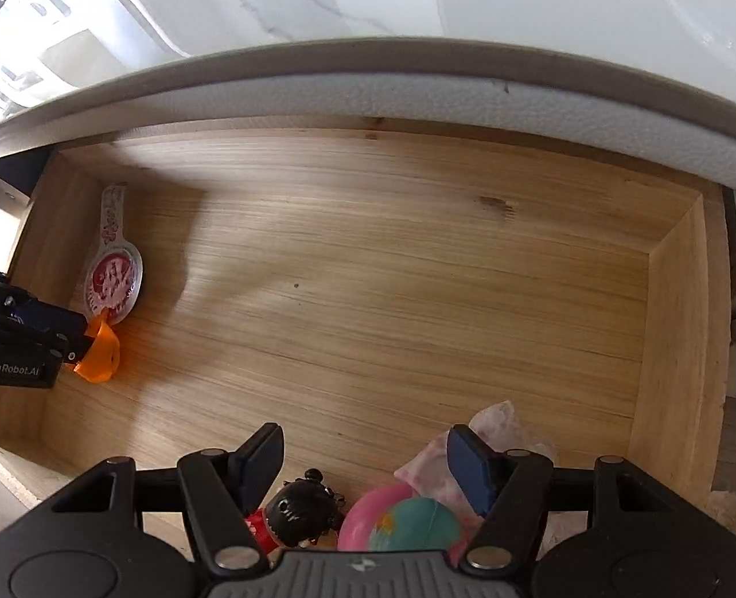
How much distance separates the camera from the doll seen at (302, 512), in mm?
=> In this image, the depth of the doll seen at (302, 512) is roughly 150 mm.
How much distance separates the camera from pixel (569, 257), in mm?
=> In this image, the depth of pixel (569, 257) is roughly 210 mm.
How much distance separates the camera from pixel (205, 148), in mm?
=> In this image, the depth of pixel (205, 148) is roughly 223 mm.
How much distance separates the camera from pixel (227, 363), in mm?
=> In this image, the depth of pixel (227, 363) is roughly 236 mm.
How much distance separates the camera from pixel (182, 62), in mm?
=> In this image, the depth of pixel (182, 62) is roughly 87 mm.
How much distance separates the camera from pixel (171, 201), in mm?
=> In this image, the depth of pixel (171, 201) is roughly 281 mm.
